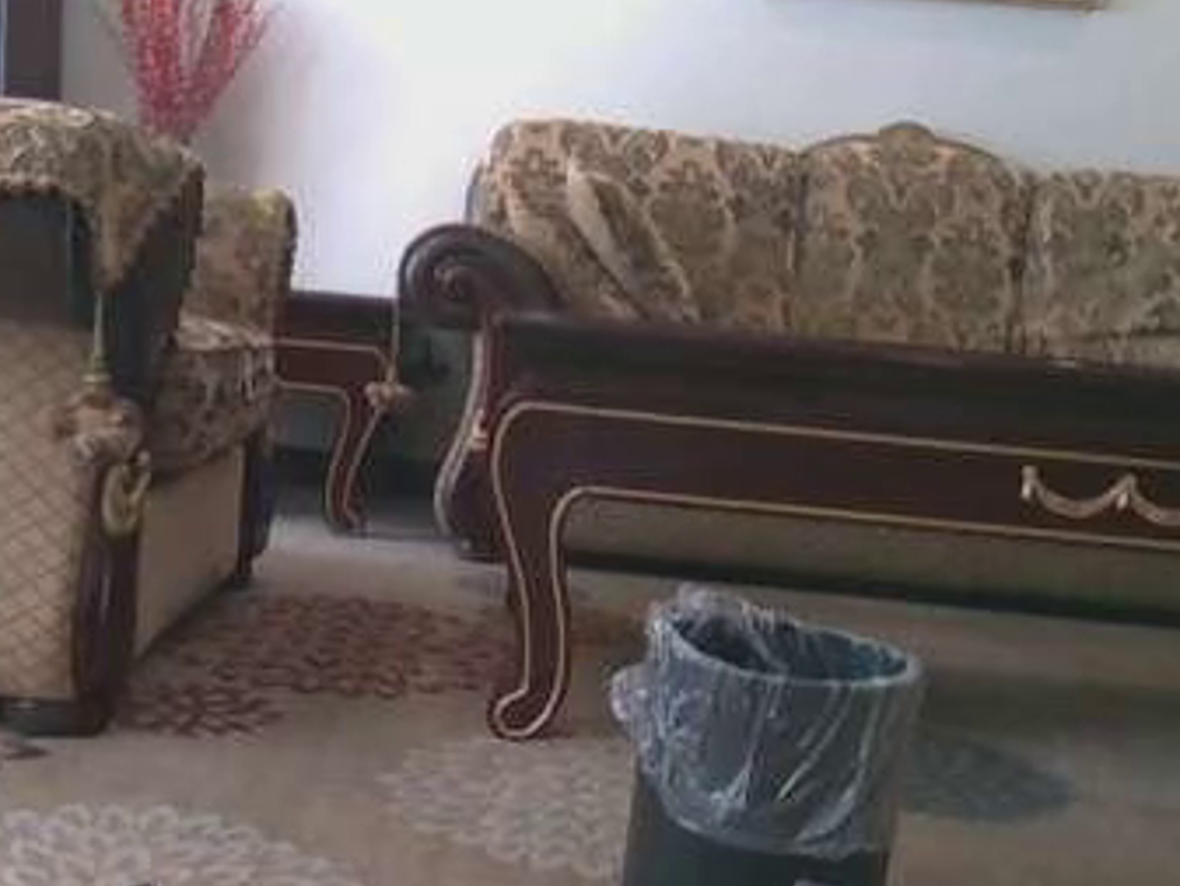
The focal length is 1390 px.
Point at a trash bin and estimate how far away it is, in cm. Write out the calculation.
Location: (772, 726)
Opposite edges: (640, 776), (890, 825)
Span in pixels = √((890 - 640)² + (825 - 776)²) = 255 px
Physical span ≈ 19.5 cm
Depth = focal length · physical span / span in pixels = 1390 · 19.5 / 255 = 106.3 cm
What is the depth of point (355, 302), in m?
2.871
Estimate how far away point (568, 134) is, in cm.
331.4
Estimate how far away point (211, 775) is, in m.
1.492
